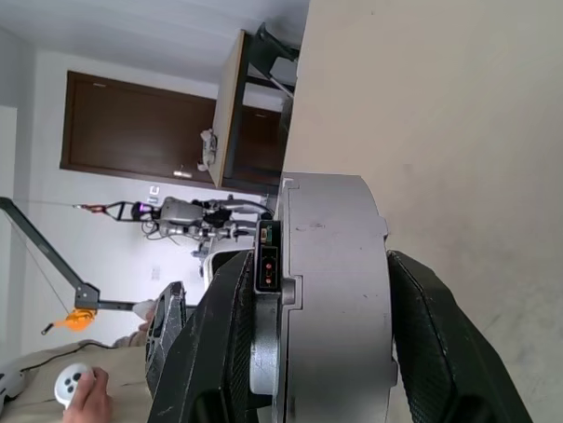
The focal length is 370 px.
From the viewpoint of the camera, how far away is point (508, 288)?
18.4cm

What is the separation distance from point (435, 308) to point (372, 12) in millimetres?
383

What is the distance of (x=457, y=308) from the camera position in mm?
73

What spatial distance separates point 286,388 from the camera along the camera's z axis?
3.04 inches

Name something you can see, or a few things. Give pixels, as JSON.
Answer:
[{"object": "dark cabinet", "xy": [140, 133]}]

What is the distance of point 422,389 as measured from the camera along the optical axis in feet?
0.236

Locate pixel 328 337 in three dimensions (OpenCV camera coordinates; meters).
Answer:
(0.010, 0.026, 0.076)

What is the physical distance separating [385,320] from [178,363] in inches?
1.68

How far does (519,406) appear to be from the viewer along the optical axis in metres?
0.062

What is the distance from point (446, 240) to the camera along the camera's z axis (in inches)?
9.03

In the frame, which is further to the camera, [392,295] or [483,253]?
[483,253]

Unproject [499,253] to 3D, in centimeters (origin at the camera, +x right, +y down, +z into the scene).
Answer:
(11.3, 2.2, 19.1)

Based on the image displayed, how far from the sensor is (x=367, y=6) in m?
0.392

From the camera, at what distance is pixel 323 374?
0.252ft

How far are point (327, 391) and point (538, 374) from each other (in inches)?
5.48

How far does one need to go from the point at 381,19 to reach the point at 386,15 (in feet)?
0.035

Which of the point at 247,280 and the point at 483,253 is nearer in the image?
the point at 247,280

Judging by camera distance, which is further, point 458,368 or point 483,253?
point 483,253
